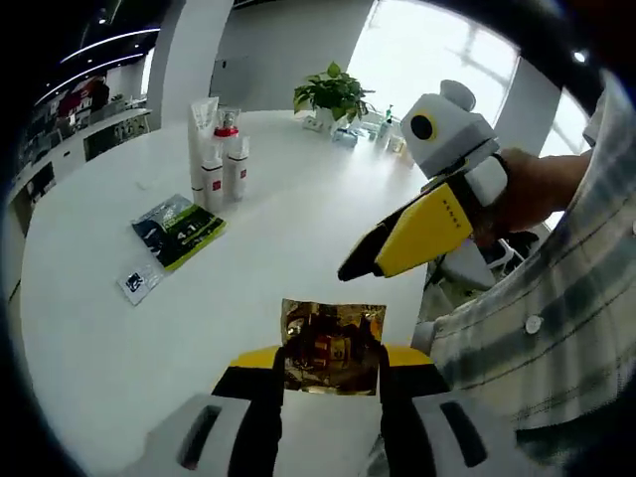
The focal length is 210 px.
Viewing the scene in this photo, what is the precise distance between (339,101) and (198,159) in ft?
2.69

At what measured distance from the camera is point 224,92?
218.3 cm

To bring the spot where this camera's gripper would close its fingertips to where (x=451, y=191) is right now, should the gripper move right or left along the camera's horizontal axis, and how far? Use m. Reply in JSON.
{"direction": "right", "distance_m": 0.061}

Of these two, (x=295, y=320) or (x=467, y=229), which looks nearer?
(x=467, y=229)

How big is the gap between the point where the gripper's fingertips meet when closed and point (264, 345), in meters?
0.10

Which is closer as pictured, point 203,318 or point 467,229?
point 467,229

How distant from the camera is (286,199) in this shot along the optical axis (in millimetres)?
391

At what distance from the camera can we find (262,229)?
0.31 m

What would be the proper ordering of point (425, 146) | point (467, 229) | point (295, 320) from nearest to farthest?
point (467, 229), point (295, 320), point (425, 146)

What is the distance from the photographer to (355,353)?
0.11m

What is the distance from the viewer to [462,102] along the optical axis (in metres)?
0.11

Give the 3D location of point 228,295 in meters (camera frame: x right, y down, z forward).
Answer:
(-0.115, 0.050, 0.221)

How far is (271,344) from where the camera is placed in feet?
0.65

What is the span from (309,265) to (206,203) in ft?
0.65

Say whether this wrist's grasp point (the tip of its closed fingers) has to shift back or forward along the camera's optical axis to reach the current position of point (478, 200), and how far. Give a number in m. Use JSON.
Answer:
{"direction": "back", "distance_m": 0.039}

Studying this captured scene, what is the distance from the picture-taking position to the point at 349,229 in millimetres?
372

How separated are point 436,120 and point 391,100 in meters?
2.32

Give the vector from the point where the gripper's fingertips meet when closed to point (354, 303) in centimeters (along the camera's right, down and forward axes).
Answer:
(3.7, 1.6, 14.0)

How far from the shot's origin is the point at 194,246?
9.86 inches

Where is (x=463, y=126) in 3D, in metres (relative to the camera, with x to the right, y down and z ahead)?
(0.099, -0.091, 0.108)

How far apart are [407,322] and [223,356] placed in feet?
0.75

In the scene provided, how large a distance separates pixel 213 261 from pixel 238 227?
7.8 centimetres

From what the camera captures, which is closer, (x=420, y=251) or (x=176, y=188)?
(x=420, y=251)

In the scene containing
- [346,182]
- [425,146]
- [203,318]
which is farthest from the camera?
[346,182]

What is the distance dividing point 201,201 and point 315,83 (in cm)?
89.4

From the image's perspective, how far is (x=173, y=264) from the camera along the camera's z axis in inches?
8.70

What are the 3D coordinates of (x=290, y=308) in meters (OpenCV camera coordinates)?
(-0.020, 0.031, 0.113)
